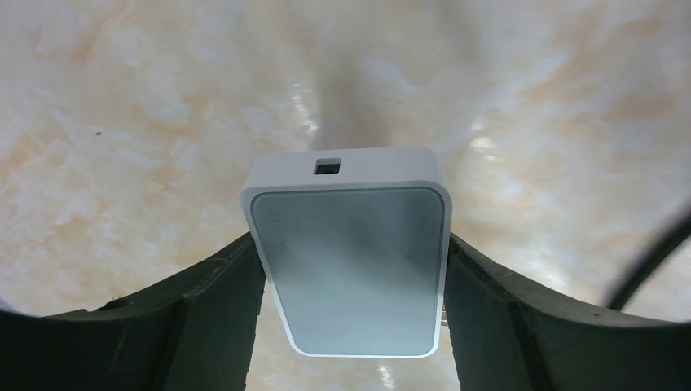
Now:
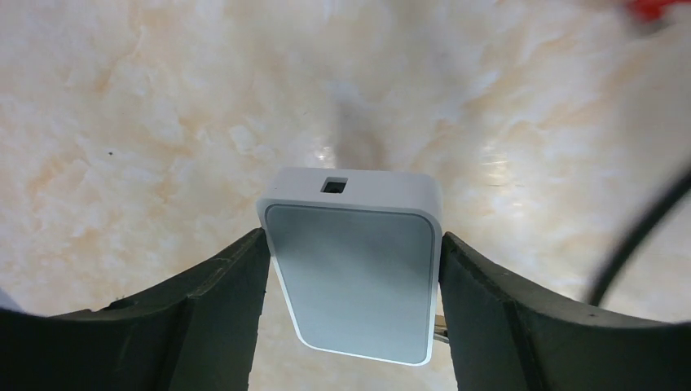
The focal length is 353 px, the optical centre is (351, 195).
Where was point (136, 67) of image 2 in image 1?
[127, 31]
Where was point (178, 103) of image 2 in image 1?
[180, 78]
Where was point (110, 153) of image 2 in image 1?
[98, 133]
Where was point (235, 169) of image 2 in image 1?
[249, 155]
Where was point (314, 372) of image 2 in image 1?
[327, 360]
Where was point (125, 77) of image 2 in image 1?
[114, 44]
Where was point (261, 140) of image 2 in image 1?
[280, 123]
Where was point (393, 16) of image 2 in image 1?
out of view
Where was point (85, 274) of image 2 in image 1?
[73, 263]
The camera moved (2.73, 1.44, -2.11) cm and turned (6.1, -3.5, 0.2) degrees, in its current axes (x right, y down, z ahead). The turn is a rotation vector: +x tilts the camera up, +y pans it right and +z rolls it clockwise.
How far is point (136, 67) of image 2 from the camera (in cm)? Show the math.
Match in image 1: (127, 31)
Lens distortion: small
Corrected for the turn = (127, 31) rotated by (-6.1, 3.5, -0.2) degrees = (164, 80)
Disparity in x = 164 - 136 = 28 px
Pixels from centre = 164 - 351 = -187 px
Depth = (focal length · move right - pixels from centre · move ahead) / disparity = (353 · 2.73 - (-187) · (-2.11)) / 28 = (963.69 - 394.57) / 28 = 569.12 / 28 = 20.3 cm
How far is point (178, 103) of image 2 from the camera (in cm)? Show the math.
Match in image 1: (180, 78)
Lens distortion: small
Corrected for the turn = (180, 78) rotated by (-6.1, 3.5, -0.2) degrees = (210, 121)
Disparity in x = 210 - 178 = 32 px
Pixels from centre = 210 - 351 = -141 px
Depth = (focal length · move right - pixels from centre · move ahead) / disparity = (353 · 2.73 - (-141) · (-2.11)) / 32 = (963.69 - 297.51) / 32 = 666.18 / 32 = 20.8 cm
